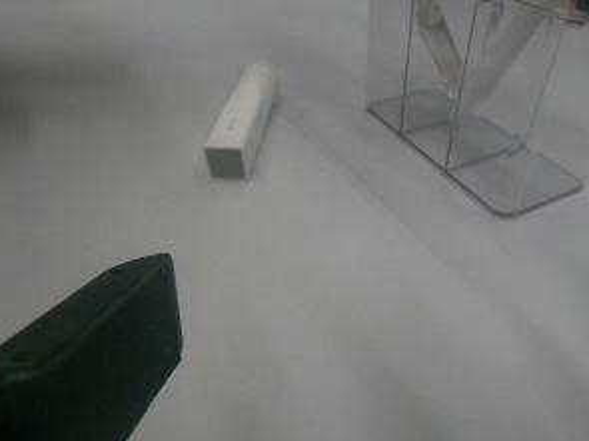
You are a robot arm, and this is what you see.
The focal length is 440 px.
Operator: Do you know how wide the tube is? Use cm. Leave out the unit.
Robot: 2.3
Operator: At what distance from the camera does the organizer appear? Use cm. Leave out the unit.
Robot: 18.3
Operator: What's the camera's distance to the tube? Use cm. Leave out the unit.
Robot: 21.9
